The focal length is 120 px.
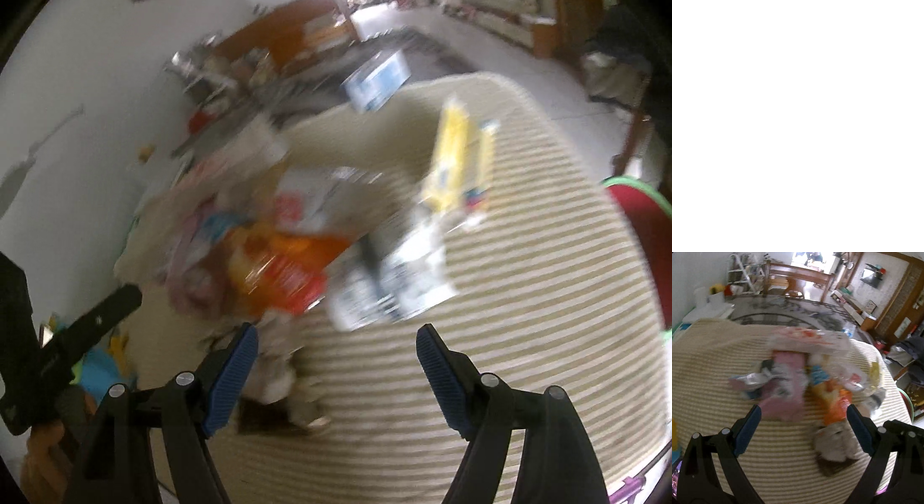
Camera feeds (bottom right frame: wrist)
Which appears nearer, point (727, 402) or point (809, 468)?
point (809, 468)

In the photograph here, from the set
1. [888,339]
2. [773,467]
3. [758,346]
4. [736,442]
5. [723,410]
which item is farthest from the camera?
[888,339]

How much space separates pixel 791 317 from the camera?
1.402 ft

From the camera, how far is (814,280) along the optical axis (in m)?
0.531

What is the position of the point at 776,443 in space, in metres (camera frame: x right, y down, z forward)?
(-0.039, 0.116, 0.187)

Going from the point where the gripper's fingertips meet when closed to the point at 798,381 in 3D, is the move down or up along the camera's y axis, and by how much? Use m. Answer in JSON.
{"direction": "up", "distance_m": 0.024}

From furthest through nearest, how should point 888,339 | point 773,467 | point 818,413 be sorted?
point 888,339 > point 818,413 > point 773,467

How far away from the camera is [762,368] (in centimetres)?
20.8

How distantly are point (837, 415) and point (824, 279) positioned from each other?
29.00 inches

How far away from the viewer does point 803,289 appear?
1.907ft

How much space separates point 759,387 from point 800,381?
0.226 ft

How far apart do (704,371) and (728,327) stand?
16.0 cm

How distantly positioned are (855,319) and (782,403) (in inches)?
114.27

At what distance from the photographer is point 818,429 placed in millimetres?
217

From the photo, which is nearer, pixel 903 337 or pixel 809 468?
pixel 809 468

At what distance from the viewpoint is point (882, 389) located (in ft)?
0.778

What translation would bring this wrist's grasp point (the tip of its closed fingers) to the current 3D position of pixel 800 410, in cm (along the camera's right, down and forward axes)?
(-0.3, 2.3, 5.7)

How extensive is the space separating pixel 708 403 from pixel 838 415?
25.6cm

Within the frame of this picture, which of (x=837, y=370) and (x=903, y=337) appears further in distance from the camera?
(x=903, y=337)

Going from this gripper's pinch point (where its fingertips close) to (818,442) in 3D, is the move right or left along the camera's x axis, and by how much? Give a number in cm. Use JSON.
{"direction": "right", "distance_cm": 2.7}

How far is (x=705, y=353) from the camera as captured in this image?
22.2cm

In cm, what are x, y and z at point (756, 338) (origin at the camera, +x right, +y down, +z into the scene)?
(-11.8, -11.0, 31.1)

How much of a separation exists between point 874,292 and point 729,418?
3386 mm

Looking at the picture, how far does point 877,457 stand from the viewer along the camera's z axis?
46 mm

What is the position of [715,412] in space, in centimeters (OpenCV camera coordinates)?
(-16.2, 6.8, 18.5)

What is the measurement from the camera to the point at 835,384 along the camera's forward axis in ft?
0.688

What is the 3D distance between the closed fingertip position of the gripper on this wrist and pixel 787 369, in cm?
7.4
